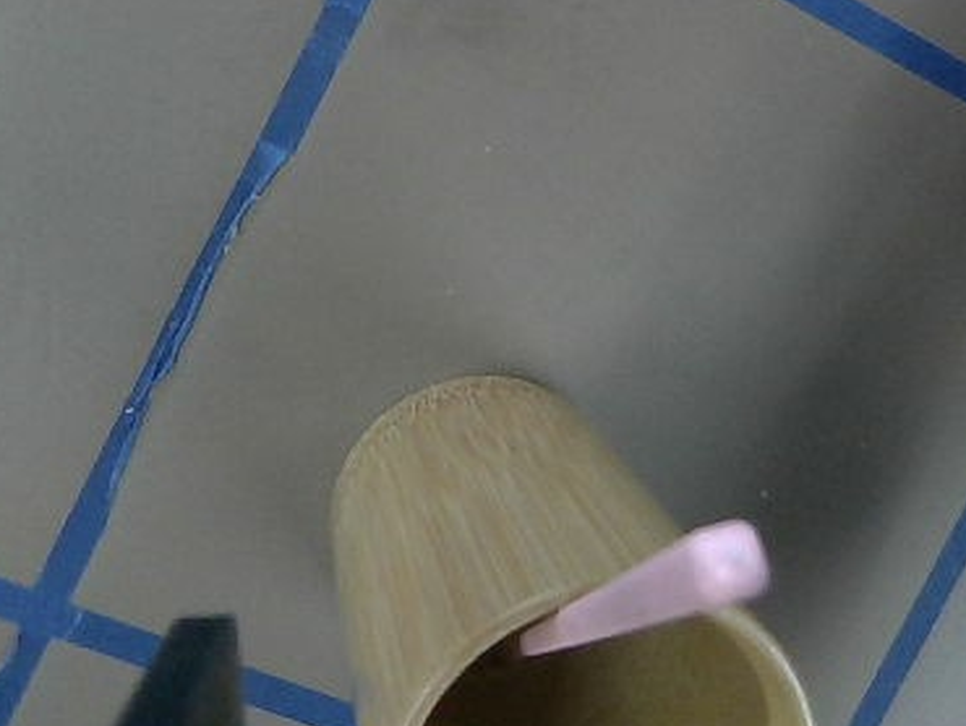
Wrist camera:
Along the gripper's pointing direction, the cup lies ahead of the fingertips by 9.0 centimetres.
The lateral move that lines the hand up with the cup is 1.8 centimetres left.
